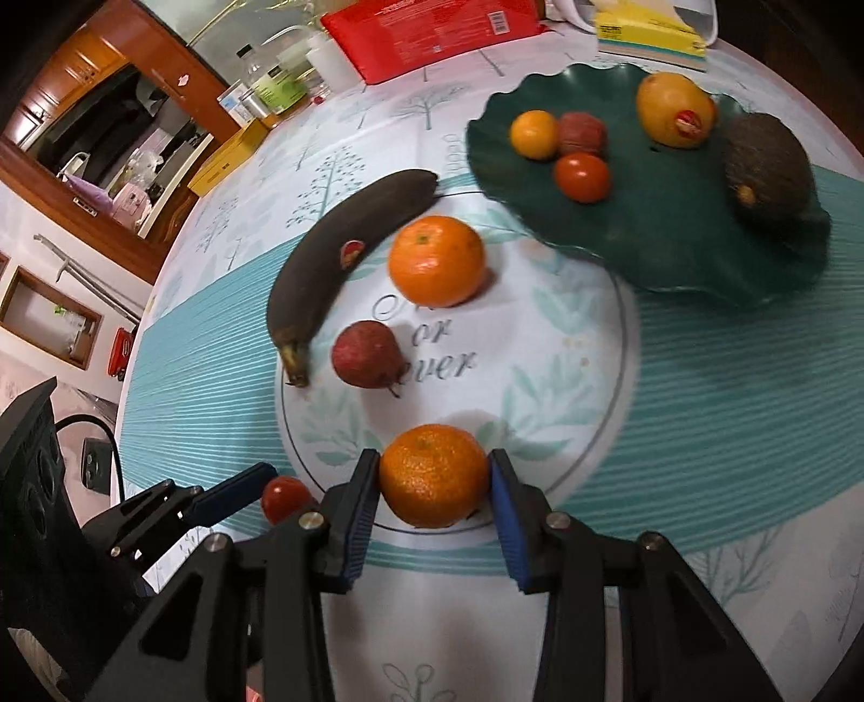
1. What are the camera-frame x, y, z coordinates of the blackened banana, in m? The axes are x right, y down, z forward.
-0.060, -0.072, 0.179
